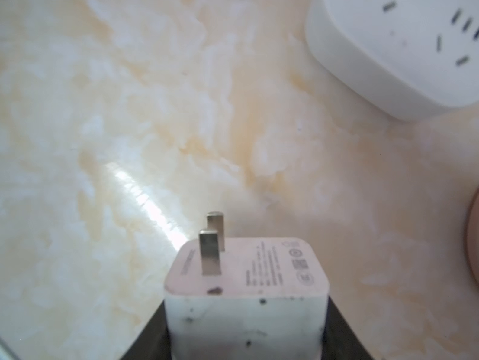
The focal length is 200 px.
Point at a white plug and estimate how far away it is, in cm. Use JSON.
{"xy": [247, 288], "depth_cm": 6.3}
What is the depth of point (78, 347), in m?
0.124
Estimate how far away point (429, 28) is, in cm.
9.3
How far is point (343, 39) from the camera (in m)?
0.095
